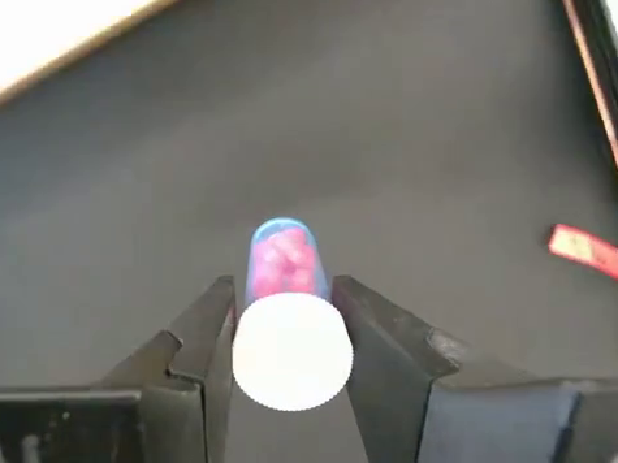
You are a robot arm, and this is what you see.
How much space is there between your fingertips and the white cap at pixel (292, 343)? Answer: Distance is 0.027 m.
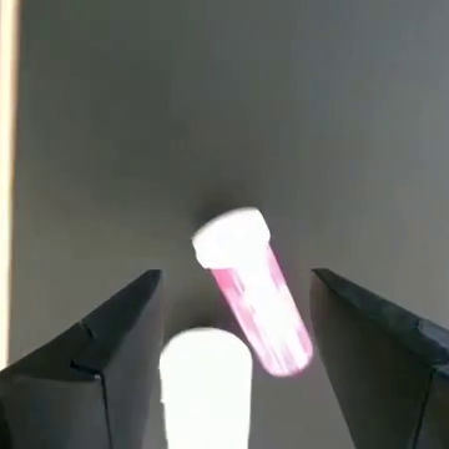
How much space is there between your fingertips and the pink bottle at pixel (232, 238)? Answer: Distance is 0.034 m.
